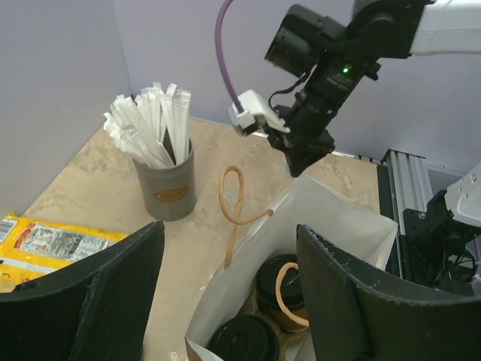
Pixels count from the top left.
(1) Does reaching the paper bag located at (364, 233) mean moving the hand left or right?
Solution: I'm going with right.
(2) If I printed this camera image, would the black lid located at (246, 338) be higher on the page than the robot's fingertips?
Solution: No.
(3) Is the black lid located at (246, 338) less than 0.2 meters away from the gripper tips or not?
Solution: No
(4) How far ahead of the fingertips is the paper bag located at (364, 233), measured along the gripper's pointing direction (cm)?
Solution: Approximately 9.4 centimeters.
